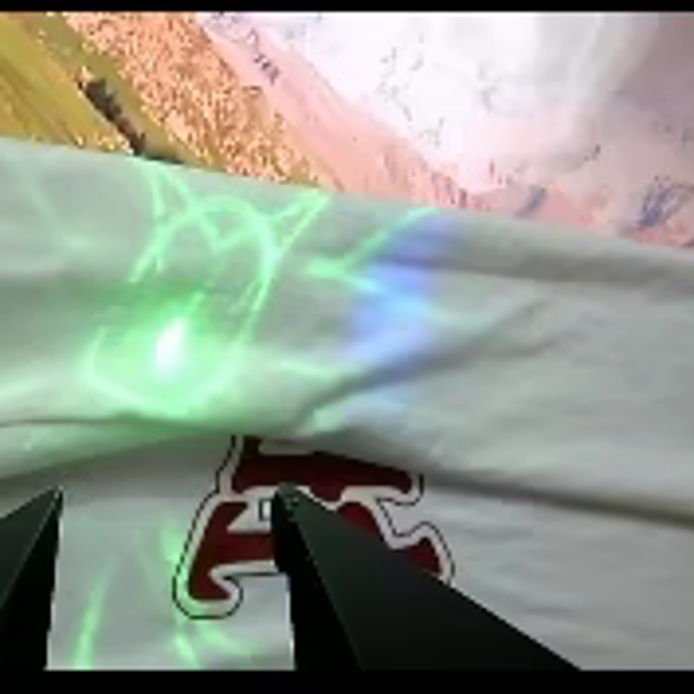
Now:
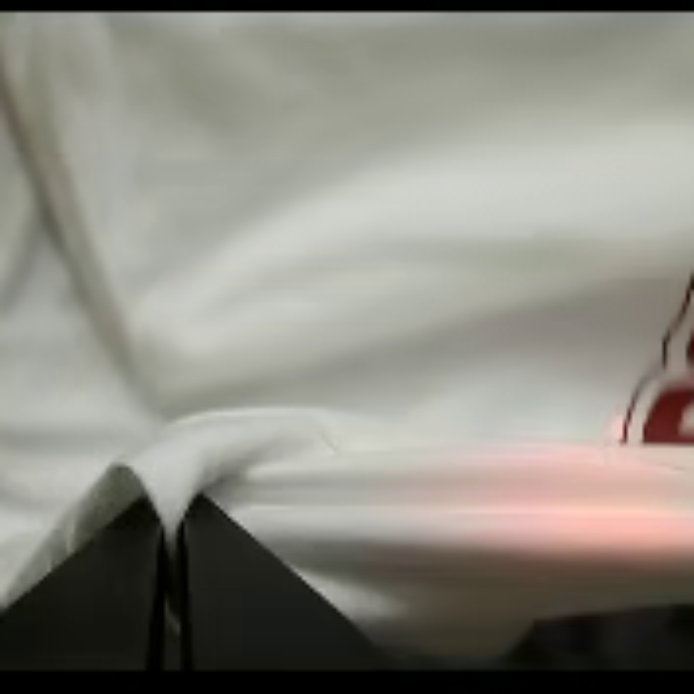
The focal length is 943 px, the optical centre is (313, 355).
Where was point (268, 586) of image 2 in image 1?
on the gripper
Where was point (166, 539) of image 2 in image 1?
on the gripper
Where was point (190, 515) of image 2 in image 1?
on the gripper
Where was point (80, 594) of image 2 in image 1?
on the gripper
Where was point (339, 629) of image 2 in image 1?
on the gripper
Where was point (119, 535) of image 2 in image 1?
on the gripper
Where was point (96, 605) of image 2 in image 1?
on the gripper
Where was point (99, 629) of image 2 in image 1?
on the gripper
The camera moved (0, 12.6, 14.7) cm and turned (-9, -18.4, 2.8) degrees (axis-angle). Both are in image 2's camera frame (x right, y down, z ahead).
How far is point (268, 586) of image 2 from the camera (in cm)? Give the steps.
In image 1: it moves with the camera, so can't triangulate
Depth ≈ 12.1 cm
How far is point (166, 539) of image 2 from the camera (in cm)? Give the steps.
In image 1: it moves with the camera, so can't triangulate
Depth ≈ 13.9 cm
